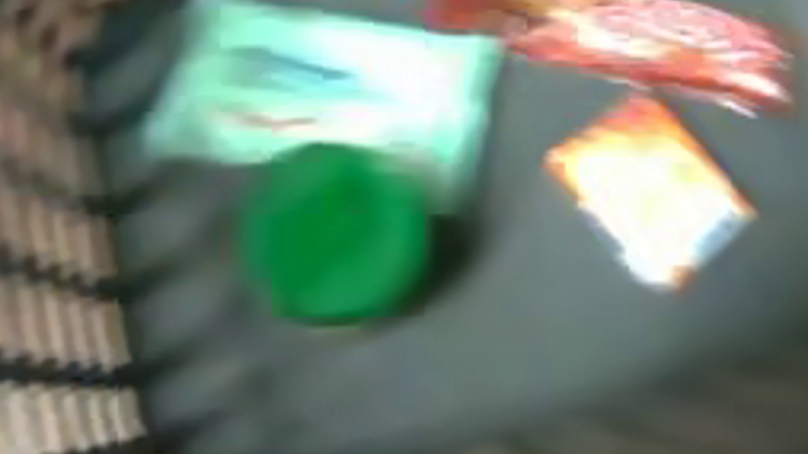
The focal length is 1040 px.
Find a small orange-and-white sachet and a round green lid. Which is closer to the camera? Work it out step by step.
Small orange-and-white sachet: at (646, 196), depth ≈ 46.7 cm
Round green lid: at (336, 234), depth ≈ 37.4 cm
Comparison: 37.4 < 46.7
Closer to the camera: round green lid
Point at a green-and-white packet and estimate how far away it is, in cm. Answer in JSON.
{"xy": [320, 81], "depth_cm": 44.5}
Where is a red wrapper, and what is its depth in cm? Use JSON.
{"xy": [614, 27], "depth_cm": 49.1}
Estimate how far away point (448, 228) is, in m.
0.464
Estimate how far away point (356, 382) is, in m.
0.441
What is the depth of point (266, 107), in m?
0.439
